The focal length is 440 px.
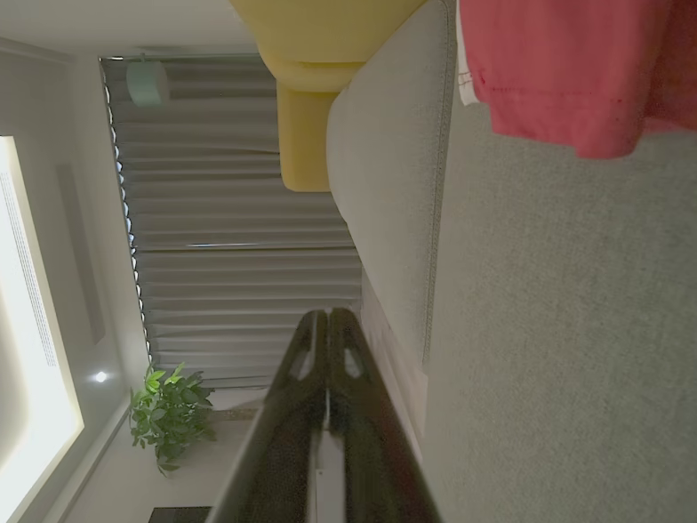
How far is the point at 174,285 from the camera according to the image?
395.0 cm

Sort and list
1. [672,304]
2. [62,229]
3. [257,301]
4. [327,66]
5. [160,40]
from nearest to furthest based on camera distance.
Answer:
[672,304]
[327,66]
[160,40]
[62,229]
[257,301]

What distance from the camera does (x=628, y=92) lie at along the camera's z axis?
4.82 inches

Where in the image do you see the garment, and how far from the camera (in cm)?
(580, 40), 13.3 cm

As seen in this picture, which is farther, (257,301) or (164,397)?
(257,301)

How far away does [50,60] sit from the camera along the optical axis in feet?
10.075

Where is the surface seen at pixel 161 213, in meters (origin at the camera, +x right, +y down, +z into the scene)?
(-1.625, -0.412, 3.751)

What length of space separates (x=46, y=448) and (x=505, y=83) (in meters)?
3.761

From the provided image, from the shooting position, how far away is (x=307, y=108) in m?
2.709

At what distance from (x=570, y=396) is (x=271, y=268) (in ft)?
12.672

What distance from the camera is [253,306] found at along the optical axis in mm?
4070

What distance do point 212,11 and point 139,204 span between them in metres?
2.132

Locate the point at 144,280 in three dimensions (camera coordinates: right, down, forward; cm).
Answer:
(-186.9, 17.5, 391.3)

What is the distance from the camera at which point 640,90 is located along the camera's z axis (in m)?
0.122

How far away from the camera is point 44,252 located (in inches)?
120.06

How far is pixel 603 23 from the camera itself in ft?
0.406

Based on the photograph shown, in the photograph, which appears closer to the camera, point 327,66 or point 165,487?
point 327,66

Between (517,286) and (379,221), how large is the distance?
0.558 meters
